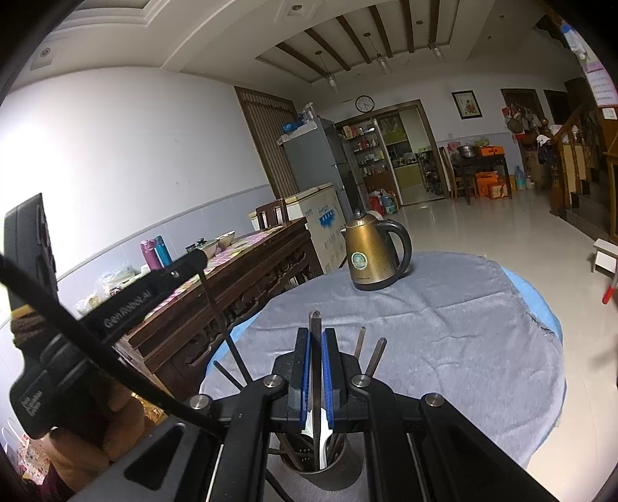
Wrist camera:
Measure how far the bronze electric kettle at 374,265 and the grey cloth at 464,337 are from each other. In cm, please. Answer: 34.4 centimeters.
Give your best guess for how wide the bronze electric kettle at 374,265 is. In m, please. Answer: 0.195 meters.
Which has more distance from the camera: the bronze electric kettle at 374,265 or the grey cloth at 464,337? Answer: The bronze electric kettle.
